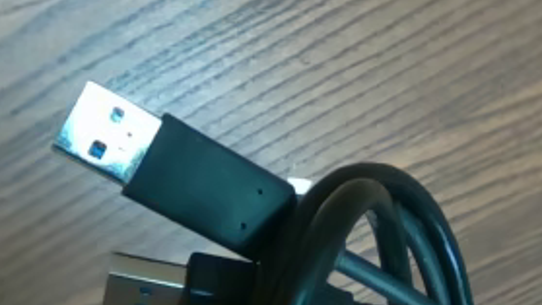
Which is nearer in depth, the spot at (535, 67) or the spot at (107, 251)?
spot at (107, 251)
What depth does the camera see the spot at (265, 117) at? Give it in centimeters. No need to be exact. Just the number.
29
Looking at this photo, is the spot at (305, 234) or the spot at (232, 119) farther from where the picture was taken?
spot at (232, 119)
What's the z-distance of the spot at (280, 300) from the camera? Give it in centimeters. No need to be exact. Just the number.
8
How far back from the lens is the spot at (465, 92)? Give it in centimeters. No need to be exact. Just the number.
32
